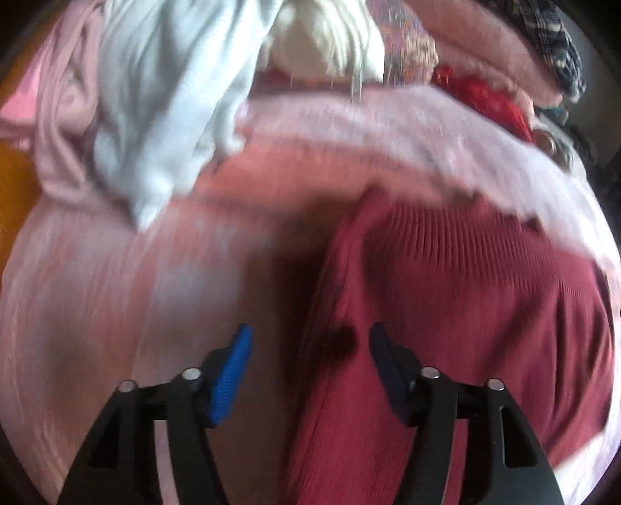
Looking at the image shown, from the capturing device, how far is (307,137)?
263 mm

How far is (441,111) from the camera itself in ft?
1.12

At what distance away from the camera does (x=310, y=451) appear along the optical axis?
0.09 metres

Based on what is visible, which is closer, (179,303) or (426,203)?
(179,303)

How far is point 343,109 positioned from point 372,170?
141 mm

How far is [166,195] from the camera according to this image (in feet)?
0.66

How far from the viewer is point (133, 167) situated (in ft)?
0.53

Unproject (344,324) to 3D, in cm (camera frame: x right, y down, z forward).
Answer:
(1.9, 3.9, 12.6)

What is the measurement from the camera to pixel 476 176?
254 mm

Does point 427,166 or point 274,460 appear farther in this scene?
point 427,166

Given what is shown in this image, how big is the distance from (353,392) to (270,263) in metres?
0.11

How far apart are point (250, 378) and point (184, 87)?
8.79 inches

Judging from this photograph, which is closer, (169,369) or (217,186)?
(169,369)

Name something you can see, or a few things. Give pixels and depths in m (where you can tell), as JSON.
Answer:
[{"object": "dusty pink garment", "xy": [62, 116]}, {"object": "dark red ribbed knit sweater", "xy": [465, 295]}, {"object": "pale blue-white knit garment", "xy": [162, 97], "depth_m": 0.140}]

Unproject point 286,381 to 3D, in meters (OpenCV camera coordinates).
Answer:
(-0.016, 0.086, 0.143)

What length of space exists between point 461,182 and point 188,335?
1.061 ft

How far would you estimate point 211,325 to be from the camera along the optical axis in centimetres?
16.1

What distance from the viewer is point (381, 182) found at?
22.8 centimetres
